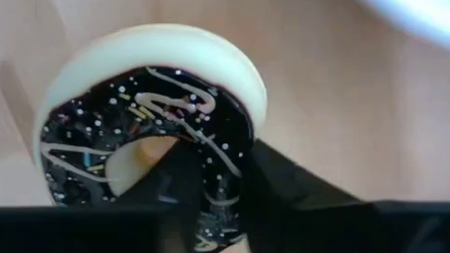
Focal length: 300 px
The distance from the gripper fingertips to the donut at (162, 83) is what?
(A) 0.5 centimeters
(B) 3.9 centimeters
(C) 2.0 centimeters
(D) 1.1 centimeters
(B)

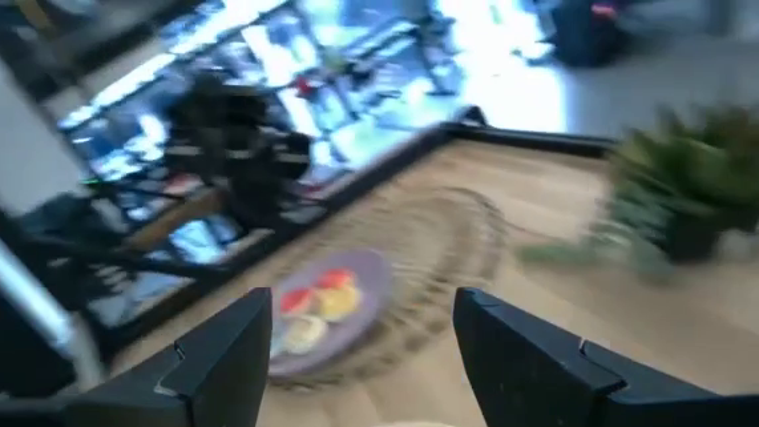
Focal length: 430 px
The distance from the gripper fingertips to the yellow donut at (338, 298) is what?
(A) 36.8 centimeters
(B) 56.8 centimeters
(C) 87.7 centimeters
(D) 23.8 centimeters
(A)

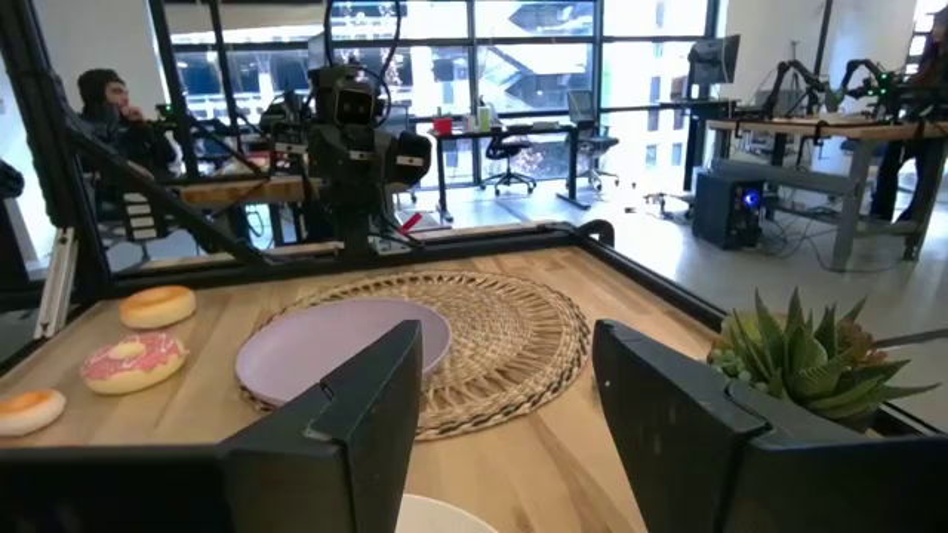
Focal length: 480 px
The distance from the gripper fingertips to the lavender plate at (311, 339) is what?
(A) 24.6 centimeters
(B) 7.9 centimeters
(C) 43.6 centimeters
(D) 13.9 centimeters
(C)

